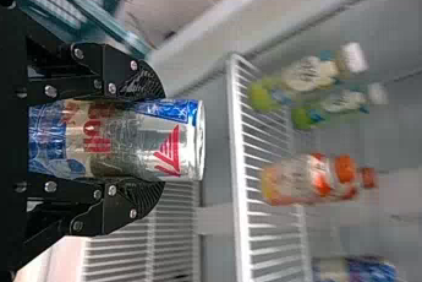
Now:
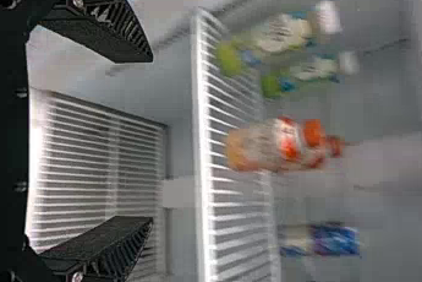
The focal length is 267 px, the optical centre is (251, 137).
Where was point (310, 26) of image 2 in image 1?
[336, 67]
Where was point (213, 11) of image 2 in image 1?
[246, 54]
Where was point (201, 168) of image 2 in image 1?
[238, 204]
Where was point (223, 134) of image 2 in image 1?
[258, 169]
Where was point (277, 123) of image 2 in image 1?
[309, 159]
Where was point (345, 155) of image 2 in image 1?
[379, 185]
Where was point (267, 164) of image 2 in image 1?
[301, 200]
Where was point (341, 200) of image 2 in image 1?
[378, 231]
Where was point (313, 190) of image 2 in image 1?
[348, 220]
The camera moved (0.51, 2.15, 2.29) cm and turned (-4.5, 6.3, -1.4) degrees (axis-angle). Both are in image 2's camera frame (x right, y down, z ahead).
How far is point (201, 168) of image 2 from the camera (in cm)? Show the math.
Match in image 1: (238, 204)
Lens distortion: small
Without the rotation = (238, 204) rotated by (4.5, -6.3, 1.4) degrees = (207, 182)
Shift in y = 182 - 168 = 14 px
Pixels from centre = 182 - 137 = 45 px
Depth = (focal length × move down - pixels from centre × move ahead) / shift = (267 × 2.15 - 45 × 2.29) / 14 = (574.05 - 103.05) / 14 = 471 / 14 = 33.6 cm
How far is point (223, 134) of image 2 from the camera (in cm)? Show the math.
Match in image 1: (258, 169)
Lens distortion: small
Without the rotation = (258, 169) rotated by (4.5, -6.3, 1.4) degrees = (228, 148)
Shift in y = 148 - 134 = 14 px
Pixels from centre = 148 - 137 = 11 px
Depth = (focal length × move down - pixels from centre × move ahead) / shift = (267 × 2.15 - 11 × 2.29) / 14 = (574.05 - 25.19) / 14 = 548.86 / 14 = 39.2 cm
